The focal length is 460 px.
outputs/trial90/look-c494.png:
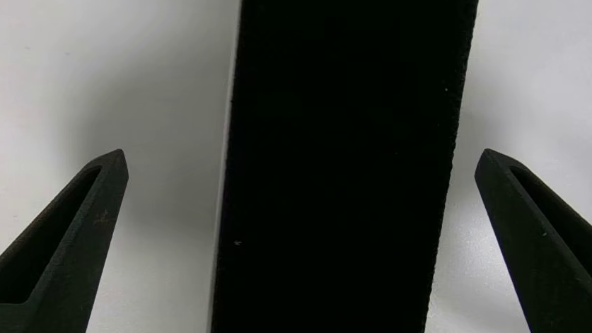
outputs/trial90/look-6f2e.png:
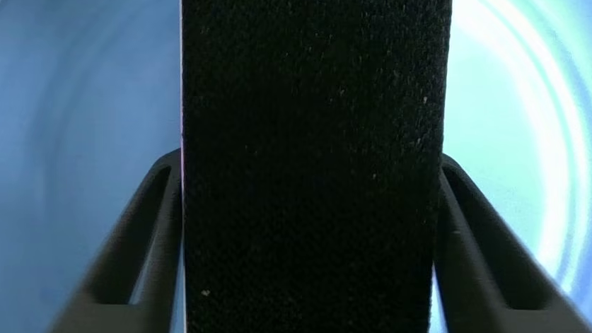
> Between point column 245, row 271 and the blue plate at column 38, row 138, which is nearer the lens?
point column 245, row 271
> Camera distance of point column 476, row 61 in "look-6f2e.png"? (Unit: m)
0.144 metres
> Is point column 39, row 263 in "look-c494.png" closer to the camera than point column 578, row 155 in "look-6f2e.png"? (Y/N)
Y
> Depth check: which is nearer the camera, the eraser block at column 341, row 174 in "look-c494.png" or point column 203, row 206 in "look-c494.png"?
the eraser block at column 341, row 174 in "look-c494.png"
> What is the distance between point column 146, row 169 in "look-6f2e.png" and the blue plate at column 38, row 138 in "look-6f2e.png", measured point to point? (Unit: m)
0.031 metres
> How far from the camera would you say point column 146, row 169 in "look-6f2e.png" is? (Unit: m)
0.136 metres
